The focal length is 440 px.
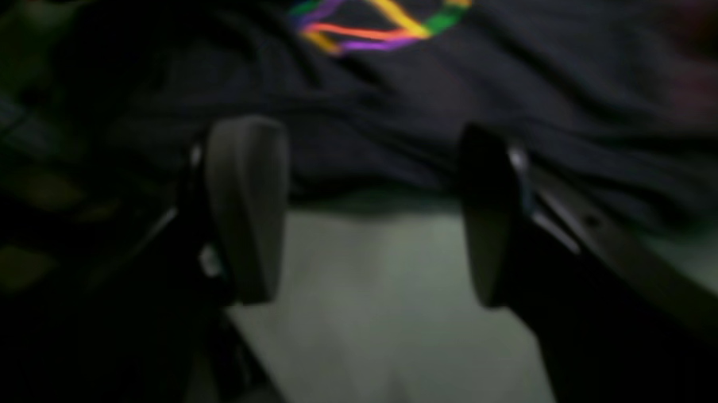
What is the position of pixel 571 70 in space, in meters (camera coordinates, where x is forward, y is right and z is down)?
(0.224, 0.112, -0.070)

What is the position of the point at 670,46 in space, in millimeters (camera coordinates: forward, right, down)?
(215, 160, -80)

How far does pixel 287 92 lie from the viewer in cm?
26.4

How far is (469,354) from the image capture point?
0.182 metres

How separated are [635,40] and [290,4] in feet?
0.728

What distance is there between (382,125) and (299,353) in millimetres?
121

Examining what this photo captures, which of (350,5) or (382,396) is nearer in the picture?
(382,396)

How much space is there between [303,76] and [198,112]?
0.070 m

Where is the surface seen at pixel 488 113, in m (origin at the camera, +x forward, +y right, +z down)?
(0.224, 0.067, -0.046)

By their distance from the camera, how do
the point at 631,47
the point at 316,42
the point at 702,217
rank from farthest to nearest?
the point at 316,42 > the point at 631,47 > the point at 702,217

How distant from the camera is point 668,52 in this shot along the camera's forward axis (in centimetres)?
21.4

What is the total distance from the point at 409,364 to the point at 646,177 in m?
0.133

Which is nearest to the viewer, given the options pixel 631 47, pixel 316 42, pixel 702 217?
pixel 702 217

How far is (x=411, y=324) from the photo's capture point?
0.194 metres

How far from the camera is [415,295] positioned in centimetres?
19.9

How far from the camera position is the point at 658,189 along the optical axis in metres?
0.186

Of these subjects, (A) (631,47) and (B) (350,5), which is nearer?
(A) (631,47)

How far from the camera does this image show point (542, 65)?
0.758ft

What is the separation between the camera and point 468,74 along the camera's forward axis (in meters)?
0.240

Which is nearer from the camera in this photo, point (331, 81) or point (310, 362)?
point (310, 362)

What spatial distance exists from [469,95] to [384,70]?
53 millimetres

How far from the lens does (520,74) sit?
0.761 feet

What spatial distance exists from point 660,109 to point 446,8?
13.7 cm
